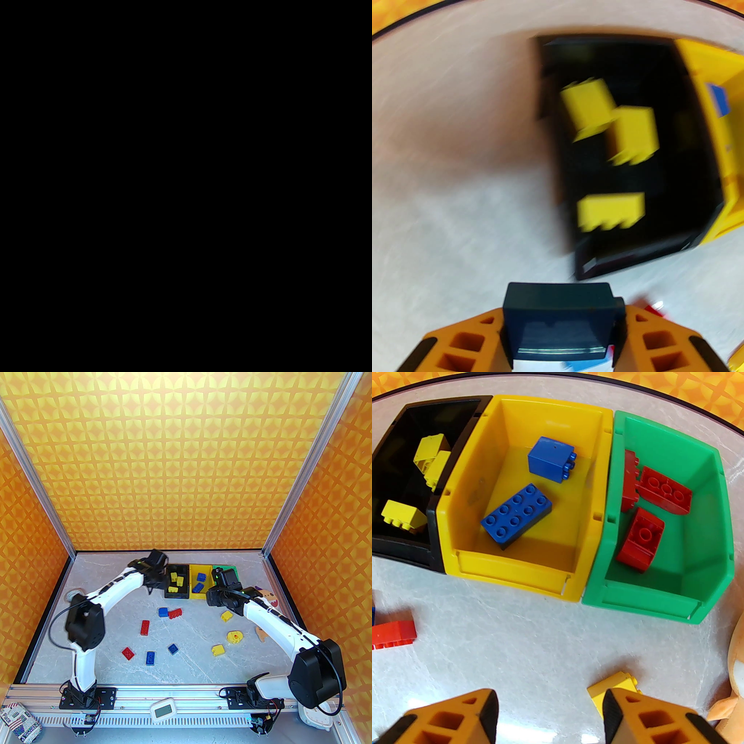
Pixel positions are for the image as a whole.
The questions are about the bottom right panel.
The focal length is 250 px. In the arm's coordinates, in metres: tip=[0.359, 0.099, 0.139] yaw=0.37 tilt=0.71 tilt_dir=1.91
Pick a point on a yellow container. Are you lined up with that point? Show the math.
Yellow container: pixel (513, 576)
Where the gripper would land if lowered straight down: (543, 656)
Gap right in the image ≈ -0.024 m
Gap up in the image ≈ 0.069 m
Image right, in the arm's axes = (cos(yaw), sin(yaw)) = (cos(0.37), sin(0.37)) = (0.932, 0.362)
Image up, in the arm's axes = (-sin(yaw), cos(yaw)) = (-0.362, 0.932)
Move = gap right * image right + gap up * image up = -0.024 * (0.932, 0.362) + 0.069 * (-0.362, 0.932) = (-0.047, 0.056) m
Goal = tip + move = (0.359, 0.099) + (-0.047, 0.056) = (0.312, 0.155) m
Length of the move = sqrt((-0.047)^2 + 0.056^2) = 0.073 m
Lined up (within 0.02 m)? 0.073 >= 0.02, so no
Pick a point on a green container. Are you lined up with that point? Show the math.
Green container: pixel (651, 605)
Where the gripper would land if lowered straight down: (543, 656)
Gap right in the image ≈ 0.091 m
Gap up in the image ≈ 0.043 m
Image right, in the arm's axes = (cos(yaw), sin(yaw)) = (cos(0.37), sin(0.37)) = (0.932, 0.362)
Image up, in the arm's axes = (-sin(yaw), cos(yaw)) = (-0.362, 0.932)
Move = gap right * image right + gap up * image up = 0.091 * (0.932, 0.362) + 0.043 * (-0.362, 0.932) = (0.069, 0.073) m
Goal = tip + move = (0.359, 0.099) + (0.069, 0.073) = (0.428, 0.172) m
Length of the move = sqrt(0.069^2 + 0.073^2) = 0.100 m
Lined up (within 0.02 m)? 0.100 >= 0.02, so no
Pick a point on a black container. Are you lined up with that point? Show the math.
Black container: pixel (397, 554)
Where the gripper would land if lowered straight down: (543, 656)
Gap right in the image ≈ -0.143 m
Gap up in the image ≈ 0.092 m
Image right, in the arm's axes = (cos(yaw), sin(yaw)) = (cos(0.37), sin(0.37)) = (0.932, 0.362)
Image up, in the arm's axes = (-sin(yaw), cos(yaw)) = (-0.362, 0.932)
Move = gap right * image right + gap up * image up = -0.143 * (0.932, 0.362) + 0.092 * (-0.362, 0.932) = (-0.167, 0.034) m
Goal = tip + move = (0.359, 0.099) + (-0.167, 0.034) = (0.192, 0.133) m
Length of the move = sqrt((-0.167)^2 + 0.034^2) = 0.170 m
Lined up (within 0.02 m)? 0.170 >= 0.02, so no
